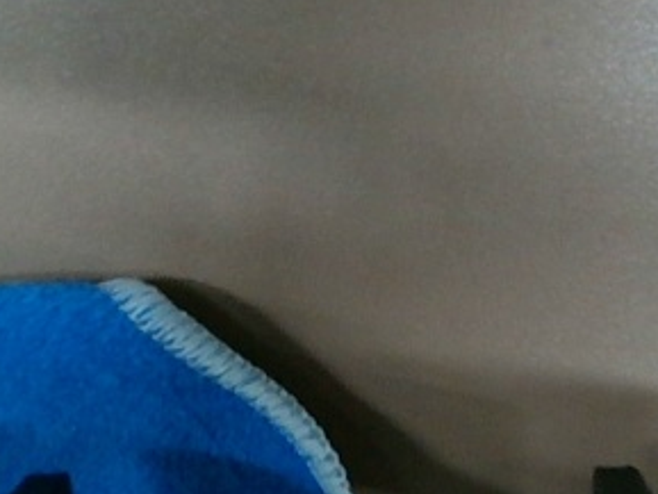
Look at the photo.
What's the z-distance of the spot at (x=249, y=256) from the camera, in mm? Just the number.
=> 155
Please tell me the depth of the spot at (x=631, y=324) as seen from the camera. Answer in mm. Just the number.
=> 147
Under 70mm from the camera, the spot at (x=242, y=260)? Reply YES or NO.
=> NO
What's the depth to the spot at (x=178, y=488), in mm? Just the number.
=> 162
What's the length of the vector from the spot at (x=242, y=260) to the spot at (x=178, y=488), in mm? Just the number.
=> 42
